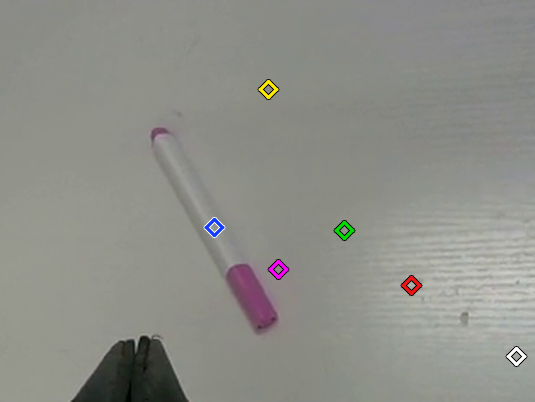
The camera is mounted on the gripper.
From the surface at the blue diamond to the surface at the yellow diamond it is 79 millimetres.
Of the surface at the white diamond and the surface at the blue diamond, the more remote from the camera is the surface at the blue diamond.
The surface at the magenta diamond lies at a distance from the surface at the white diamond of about 106 millimetres.
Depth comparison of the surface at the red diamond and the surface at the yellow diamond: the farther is the surface at the yellow diamond.
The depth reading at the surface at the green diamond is 318 millimetres.
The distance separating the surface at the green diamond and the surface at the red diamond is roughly 39 millimetres.
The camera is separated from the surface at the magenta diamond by 318 millimetres.
